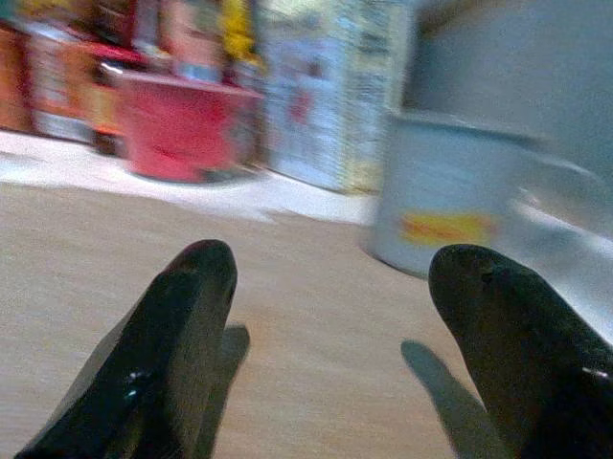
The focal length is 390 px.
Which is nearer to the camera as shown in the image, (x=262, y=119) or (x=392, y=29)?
(x=392, y=29)

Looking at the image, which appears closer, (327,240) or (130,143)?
(327,240)

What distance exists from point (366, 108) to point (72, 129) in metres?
0.34

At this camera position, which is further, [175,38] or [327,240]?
[175,38]

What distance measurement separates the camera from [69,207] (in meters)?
0.24

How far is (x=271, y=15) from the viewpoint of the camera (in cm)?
39.8

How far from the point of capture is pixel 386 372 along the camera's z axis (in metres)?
0.13

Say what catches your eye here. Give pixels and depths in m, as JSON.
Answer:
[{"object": "mug", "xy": [451, 196], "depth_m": 0.185}]

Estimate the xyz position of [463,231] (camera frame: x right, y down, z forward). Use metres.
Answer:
(0.076, 0.002, 0.189)

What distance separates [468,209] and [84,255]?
180mm

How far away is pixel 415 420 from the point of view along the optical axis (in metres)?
0.11

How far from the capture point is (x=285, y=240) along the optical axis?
23.4 cm

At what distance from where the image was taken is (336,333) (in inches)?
5.75

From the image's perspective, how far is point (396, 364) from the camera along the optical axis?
5.23 inches

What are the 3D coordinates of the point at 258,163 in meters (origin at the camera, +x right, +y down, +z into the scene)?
(-0.058, -0.078, 0.472)

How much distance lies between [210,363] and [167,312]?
22 millimetres

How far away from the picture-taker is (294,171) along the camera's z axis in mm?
420

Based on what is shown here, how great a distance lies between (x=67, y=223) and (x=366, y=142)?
26.8 centimetres
